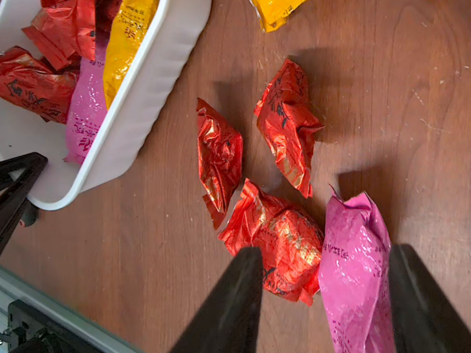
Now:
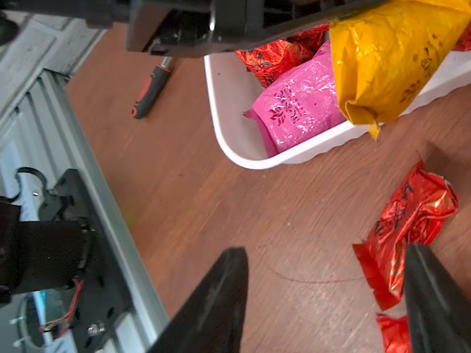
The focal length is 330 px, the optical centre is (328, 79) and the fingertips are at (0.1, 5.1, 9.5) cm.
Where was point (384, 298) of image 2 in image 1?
[217, 220]
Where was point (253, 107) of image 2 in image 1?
[71, 150]
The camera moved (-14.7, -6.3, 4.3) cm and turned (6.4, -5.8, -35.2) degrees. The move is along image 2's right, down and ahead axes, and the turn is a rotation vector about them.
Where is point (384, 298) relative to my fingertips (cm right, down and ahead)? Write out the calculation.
Same point in image 1: (217, 220)
Lens distortion: small
With the camera's turn undone = (217, 220) rotated by (-6.4, 5.8, 35.2) degrees = (176, 175)
Disparity in x = 176 - 384 = -208 px
Pixels from centre = 176 - 328 = -152 px
Depth = (focal length * move right - pixels from centre * move ahead) / disparity = (330 * (-14.7) - (-152) * 4.3) / (-208) = (-4851 - (-653.6)) / (-208) = -4197.4 / (-208) = 20.2 cm
Right of the camera ≈ 3.4 cm
Down from the camera ≈ 12.5 cm
Offset = (right, down, depth) - fingertips = (3.4, 12.5, 20.2) - (0.1, 5.1, 9.5) = (3.3, 7.4, 10.7) cm
Between the fingers? no
